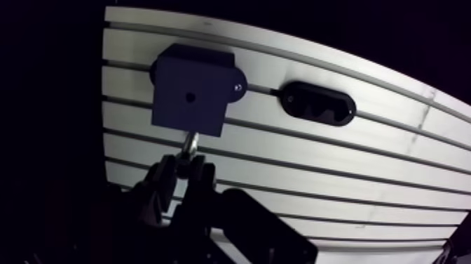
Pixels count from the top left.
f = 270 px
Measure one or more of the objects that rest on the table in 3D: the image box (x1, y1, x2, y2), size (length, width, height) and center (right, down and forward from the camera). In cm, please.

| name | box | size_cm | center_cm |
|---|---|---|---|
| black oval plastic part | [280, 81, 356, 126] | [10.1, 4.0, 3.9] | [10.5, -3.5, 31.7] |

